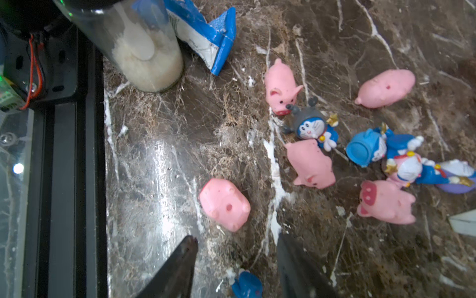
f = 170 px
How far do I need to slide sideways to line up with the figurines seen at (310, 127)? 6.6 centimetres right.
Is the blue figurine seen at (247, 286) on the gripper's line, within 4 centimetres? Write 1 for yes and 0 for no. 0
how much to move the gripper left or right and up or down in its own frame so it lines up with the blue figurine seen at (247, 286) 0.7 centimetres right, then 5.8 centimetres down.
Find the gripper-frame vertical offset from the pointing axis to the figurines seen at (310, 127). 3.6 centimetres up.
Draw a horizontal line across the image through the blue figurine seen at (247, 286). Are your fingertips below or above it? Above.
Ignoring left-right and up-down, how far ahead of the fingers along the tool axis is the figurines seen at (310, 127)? 8.2 centimetres.
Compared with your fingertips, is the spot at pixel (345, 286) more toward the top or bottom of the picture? Bottom.
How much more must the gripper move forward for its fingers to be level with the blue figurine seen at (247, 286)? 0.7 centimetres.
